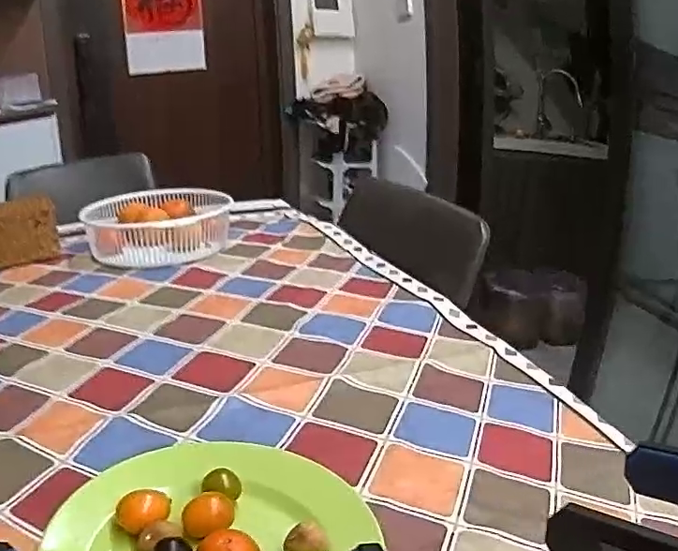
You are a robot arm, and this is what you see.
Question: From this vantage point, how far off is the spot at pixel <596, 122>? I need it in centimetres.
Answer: about 301.9 cm

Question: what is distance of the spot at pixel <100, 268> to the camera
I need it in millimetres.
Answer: about 861 mm

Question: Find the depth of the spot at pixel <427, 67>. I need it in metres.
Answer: about 1.995 m

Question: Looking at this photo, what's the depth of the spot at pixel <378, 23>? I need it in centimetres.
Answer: about 222.3 cm

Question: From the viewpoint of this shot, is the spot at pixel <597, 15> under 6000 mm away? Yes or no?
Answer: yes

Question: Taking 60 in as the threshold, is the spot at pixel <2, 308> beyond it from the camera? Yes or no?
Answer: no

